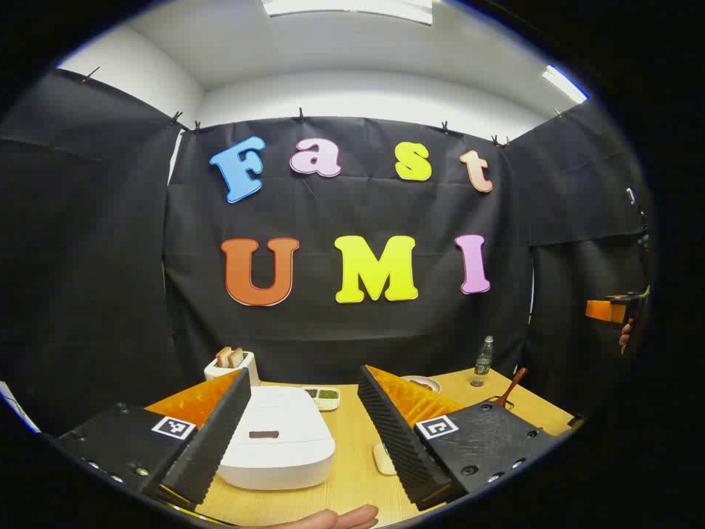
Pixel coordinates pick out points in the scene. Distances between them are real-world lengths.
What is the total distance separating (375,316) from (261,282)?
1.592 ft

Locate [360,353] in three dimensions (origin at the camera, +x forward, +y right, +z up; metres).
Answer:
(0.907, 0.046, -0.416)

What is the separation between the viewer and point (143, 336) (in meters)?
0.574

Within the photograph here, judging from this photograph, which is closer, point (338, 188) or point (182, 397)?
point (182, 397)

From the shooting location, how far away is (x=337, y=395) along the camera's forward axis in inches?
27.30

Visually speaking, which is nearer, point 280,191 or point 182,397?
point 182,397

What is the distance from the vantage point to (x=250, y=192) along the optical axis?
88.0 centimetres

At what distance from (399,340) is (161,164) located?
4.428 feet

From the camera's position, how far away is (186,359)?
74.9 cm

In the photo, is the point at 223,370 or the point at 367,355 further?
the point at 367,355

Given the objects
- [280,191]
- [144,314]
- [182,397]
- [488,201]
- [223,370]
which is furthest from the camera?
[488,201]

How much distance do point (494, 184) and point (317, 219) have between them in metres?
1.000

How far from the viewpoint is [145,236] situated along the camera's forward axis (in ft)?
2.078

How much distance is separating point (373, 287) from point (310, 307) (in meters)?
0.270

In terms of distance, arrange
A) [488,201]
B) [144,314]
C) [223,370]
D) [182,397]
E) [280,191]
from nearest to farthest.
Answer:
[182,397] < [223,370] < [144,314] < [280,191] < [488,201]

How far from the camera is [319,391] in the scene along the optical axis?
71.5cm

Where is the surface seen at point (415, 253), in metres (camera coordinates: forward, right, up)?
(0.990, 0.273, 0.052)

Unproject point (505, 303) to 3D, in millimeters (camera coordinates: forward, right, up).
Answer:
(1012, 805, -220)

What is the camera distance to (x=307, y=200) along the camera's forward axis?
0.925 meters

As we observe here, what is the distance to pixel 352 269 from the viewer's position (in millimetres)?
944

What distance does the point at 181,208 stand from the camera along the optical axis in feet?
2.579

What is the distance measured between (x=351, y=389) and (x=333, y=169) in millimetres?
1017

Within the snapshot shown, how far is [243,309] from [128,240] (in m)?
0.562
